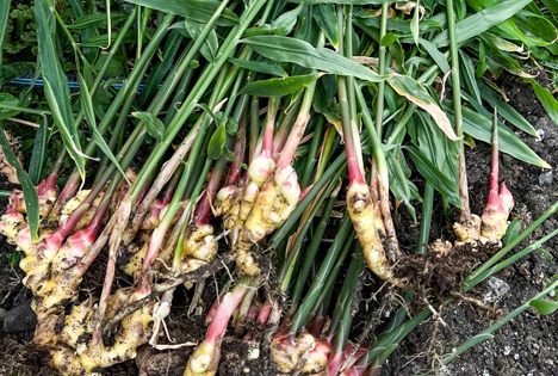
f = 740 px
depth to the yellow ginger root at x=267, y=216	0.91 m
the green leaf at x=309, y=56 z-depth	0.95 m
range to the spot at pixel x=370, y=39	1.06 m
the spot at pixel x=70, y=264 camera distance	0.95 m
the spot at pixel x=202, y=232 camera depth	0.97 m
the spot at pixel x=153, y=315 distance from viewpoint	0.94 m
